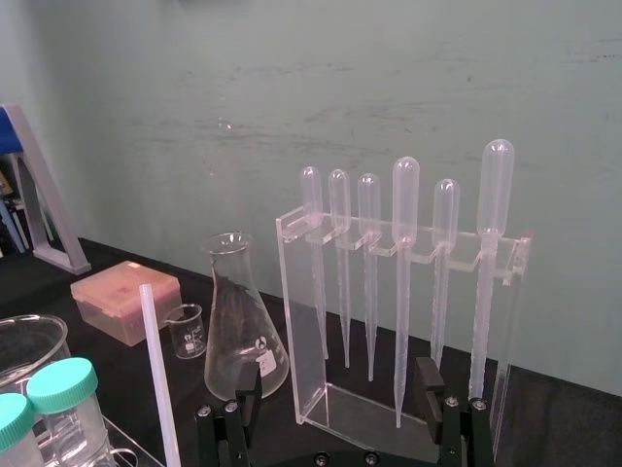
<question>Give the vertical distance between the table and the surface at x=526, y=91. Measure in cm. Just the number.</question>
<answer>24.2</answer>
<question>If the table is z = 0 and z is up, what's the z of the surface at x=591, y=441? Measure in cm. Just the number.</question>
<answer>0.0</answer>
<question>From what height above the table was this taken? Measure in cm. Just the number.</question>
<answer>28.1</answer>
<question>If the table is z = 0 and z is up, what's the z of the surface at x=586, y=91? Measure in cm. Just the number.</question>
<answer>24.0</answer>
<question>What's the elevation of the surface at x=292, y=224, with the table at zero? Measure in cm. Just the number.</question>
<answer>18.3</answer>
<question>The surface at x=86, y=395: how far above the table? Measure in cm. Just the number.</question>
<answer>11.5</answer>
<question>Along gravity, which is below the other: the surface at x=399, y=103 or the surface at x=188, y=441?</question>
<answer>surface at x=188, y=441</answer>
